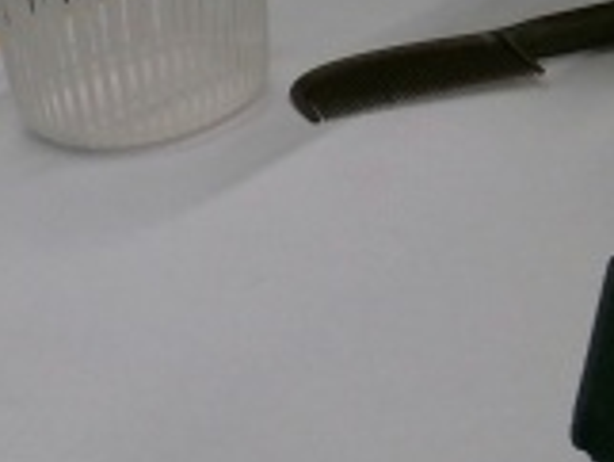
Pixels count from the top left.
Operator: Depth comparison between pixel (55, 66) and the comb at pixel (486, 43): which is farther?
Robot: comb at pixel (486, 43)
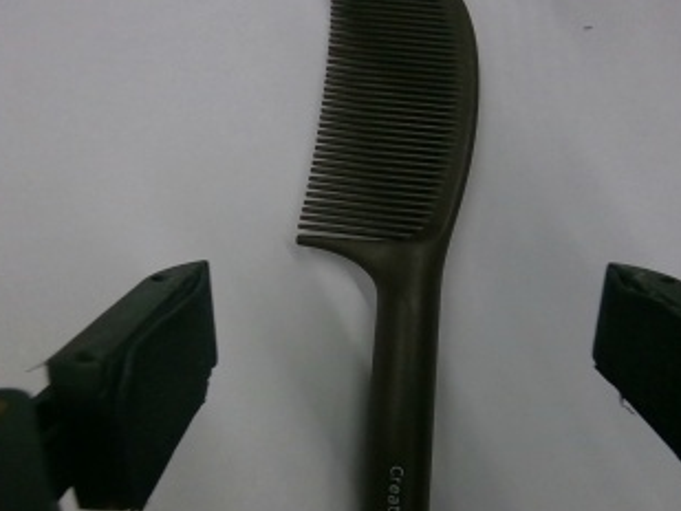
Operator: Depth comparison between pixel (166, 102) and the handle at pixel (406, 366): which is farther?
Robot: pixel (166, 102)
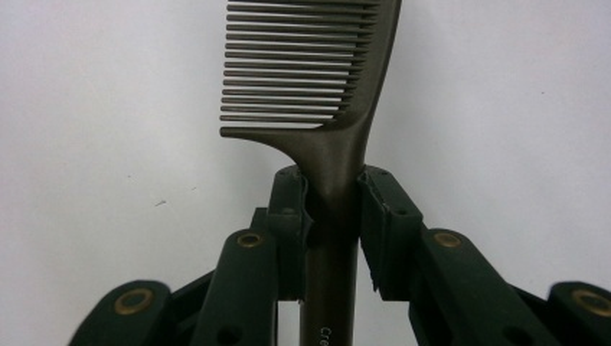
Operator: Depth comparison between the comb at pixel (317, 87) and pixel (433, 65): which is farther?
Robot: pixel (433, 65)
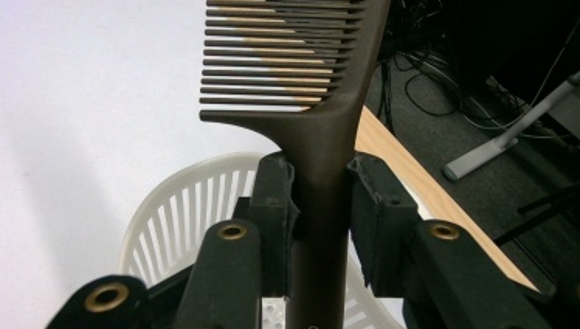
Operator: Depth comparison between the basket at pixel (186, 199) and the dark brown comb at pixel (304, 59): which is farther?
Robot: basket
